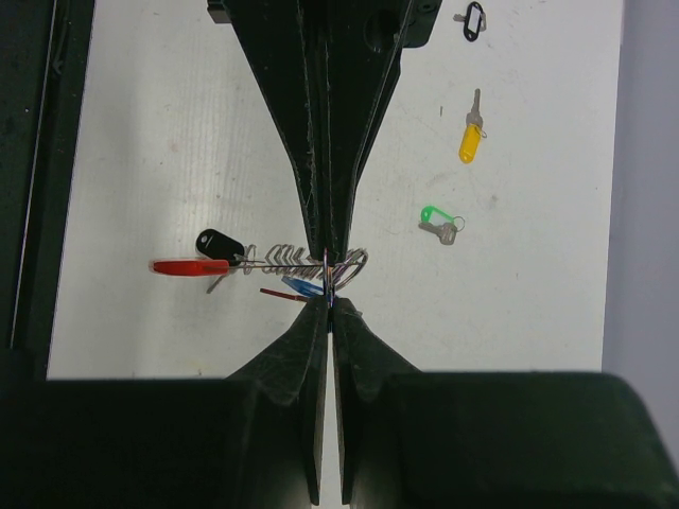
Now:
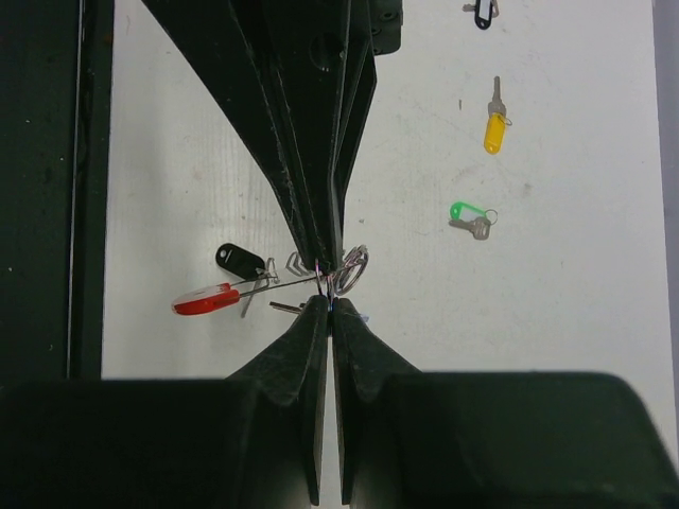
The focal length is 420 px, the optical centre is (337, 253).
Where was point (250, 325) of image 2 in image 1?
[215, 307]
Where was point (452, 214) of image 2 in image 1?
[422, 217]
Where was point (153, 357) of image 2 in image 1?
[109, 332]
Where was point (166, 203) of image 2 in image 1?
[138, 172]
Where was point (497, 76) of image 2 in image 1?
[477, 89]
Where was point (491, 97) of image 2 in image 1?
[470, 108]
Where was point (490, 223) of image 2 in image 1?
[457, 229]
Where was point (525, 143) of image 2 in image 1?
[496, 157]
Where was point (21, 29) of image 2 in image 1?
out of view
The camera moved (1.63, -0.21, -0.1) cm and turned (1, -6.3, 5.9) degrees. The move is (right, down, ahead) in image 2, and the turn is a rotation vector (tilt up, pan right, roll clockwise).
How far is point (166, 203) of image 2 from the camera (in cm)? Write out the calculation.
Same point in image 1: (138, 172)
Lens distortion: small
Corrected for the turn = (138, 172) rotated by (-1, 6.3, -5.9) degrees = (186, 201)
Disparity in x = 186 − 166 = 20 px
Pixels from centre = 186 − 337 = -151 px
Depth = (focal length × move right − pixels from centre × move ahead) ÷ disparity = (420 × 1.63 − (-151) × (-0.1)) ÷ 20 = (684.6 − 15.1) ÷ 20 = 669.5 ÷ 20 = 33.5 cm
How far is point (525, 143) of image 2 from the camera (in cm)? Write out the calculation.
Same point in image 1: (496, 157)
Lens distortion: small
Corrected for the turn = (496, 157) rotated by (-1, 6.3, -5.9) degrees = (539, 141)
Disparity in x = 539 − 525 = 14 px
Pixels from centre = 539 − 337 = 202 px
Depth = (focal length × move right − pixels from centre × move ahead) ÷ disparity = (420 × 1.63 − 202 × (-0.1)) ÷ 14 = (684.6 − (-20.2)) ÷ 14 = 704.8 ÷ 14 = 50.3 cm
